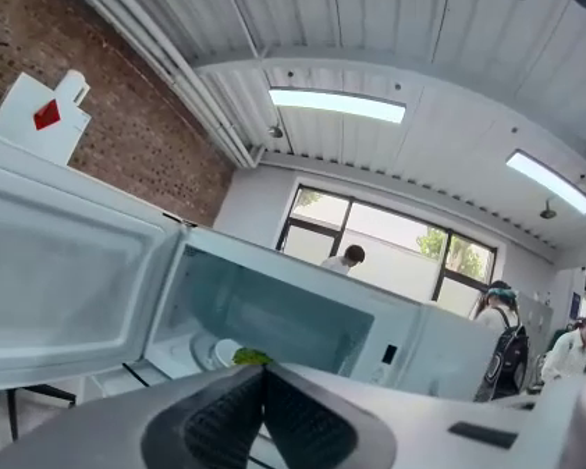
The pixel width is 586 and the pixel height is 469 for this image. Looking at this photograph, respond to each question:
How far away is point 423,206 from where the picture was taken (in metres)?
2.855

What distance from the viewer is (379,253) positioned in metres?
3.059

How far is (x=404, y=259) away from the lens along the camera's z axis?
2.982 m

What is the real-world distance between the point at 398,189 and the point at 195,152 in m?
2.801

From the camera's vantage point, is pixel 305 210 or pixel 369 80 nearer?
pixel 369 80

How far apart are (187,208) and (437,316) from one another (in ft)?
9.697

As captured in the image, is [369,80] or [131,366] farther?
[369,80]

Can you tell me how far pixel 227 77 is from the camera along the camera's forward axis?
2044 millimetres

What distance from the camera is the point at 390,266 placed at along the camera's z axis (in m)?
2.990

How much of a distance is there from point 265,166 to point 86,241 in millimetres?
3519

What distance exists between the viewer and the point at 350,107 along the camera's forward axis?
163.1 cm

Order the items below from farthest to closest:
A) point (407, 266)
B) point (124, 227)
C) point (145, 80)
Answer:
point (407, 266) → point (145, 80) → point (124, 227)

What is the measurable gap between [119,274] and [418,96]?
2.303m

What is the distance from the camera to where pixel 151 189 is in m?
2.011

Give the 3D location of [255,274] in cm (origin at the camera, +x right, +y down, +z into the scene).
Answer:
(-8.9, 9.6, 49.0)

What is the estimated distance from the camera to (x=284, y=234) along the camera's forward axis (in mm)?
3352

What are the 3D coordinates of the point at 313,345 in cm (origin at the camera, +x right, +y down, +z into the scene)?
(5.4, 25.5, 44.7)

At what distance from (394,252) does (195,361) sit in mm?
3227

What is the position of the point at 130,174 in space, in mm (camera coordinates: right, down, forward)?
(-1585, -649, 1714)

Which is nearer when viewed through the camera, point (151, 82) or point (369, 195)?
point (151, 82)

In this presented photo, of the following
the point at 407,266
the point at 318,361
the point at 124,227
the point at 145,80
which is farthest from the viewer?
the point at 407,266

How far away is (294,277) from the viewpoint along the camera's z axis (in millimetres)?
233

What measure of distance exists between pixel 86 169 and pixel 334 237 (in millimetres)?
3130
